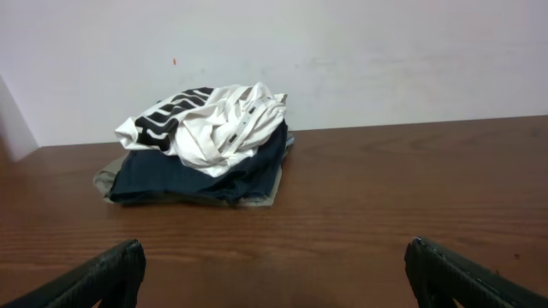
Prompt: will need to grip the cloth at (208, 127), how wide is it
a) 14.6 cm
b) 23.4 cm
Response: b

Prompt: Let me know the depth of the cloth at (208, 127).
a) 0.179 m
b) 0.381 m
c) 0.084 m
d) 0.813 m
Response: b

